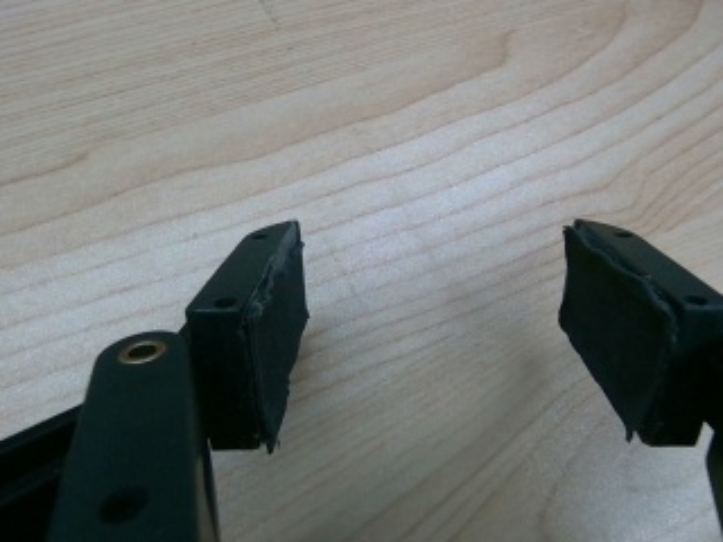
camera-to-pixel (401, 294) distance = 5 inches.
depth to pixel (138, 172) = 5 inches.
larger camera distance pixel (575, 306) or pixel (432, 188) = Pixel (432, 188).
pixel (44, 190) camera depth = 5 inches.
